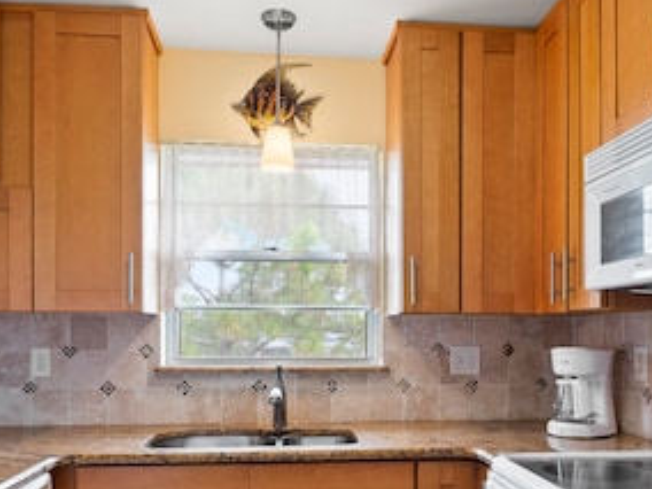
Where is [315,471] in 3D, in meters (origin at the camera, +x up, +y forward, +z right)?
(-0.72, 2.00, -0.03)

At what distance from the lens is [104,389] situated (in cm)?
256

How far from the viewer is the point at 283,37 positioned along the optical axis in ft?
8.77

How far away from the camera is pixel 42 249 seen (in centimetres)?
235

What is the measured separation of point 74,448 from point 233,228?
43.0 inches

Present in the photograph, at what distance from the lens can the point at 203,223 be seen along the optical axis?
275 centimetres

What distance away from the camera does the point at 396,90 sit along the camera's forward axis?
101 inches

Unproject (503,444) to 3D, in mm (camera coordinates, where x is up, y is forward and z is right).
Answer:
(-657, 2069, 585)

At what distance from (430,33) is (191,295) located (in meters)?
1.35

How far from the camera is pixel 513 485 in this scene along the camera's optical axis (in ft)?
5.28

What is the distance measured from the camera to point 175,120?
9.19 ft

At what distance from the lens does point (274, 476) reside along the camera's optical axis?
1.99m

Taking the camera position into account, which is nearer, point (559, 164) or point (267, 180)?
point (559, 164)

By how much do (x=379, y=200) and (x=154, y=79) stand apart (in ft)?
3.30

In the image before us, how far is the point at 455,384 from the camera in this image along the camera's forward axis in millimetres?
2644

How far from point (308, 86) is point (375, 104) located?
0.28 meters

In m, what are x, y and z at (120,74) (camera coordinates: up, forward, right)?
(0.58, 2.46, -0.72)

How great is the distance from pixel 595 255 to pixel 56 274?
1774 millimetres

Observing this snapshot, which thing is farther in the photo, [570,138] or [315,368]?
[315,368]

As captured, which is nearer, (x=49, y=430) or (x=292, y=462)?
(x=292, y=462)

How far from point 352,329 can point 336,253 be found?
0.32 m
